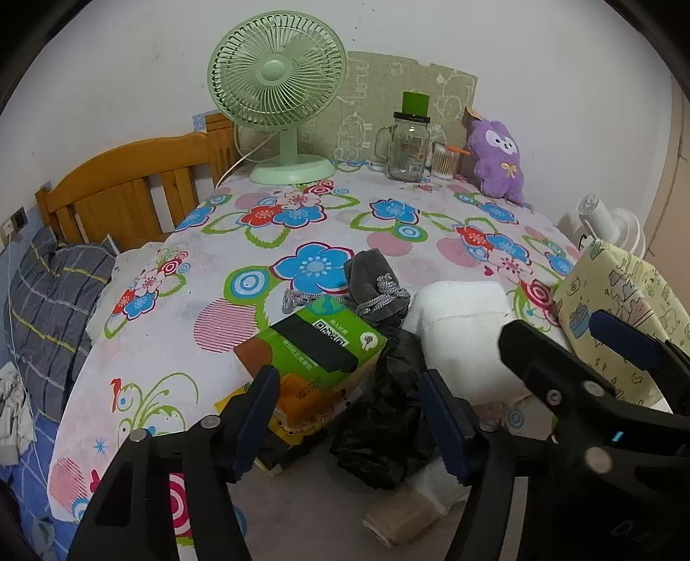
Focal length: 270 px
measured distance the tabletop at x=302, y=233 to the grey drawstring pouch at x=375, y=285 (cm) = 16.0
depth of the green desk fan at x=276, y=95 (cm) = 29.5
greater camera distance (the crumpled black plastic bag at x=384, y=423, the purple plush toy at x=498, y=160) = purple plush toy
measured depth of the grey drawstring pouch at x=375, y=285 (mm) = 185
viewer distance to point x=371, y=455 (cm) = 11.7
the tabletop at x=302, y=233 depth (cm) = 30.9
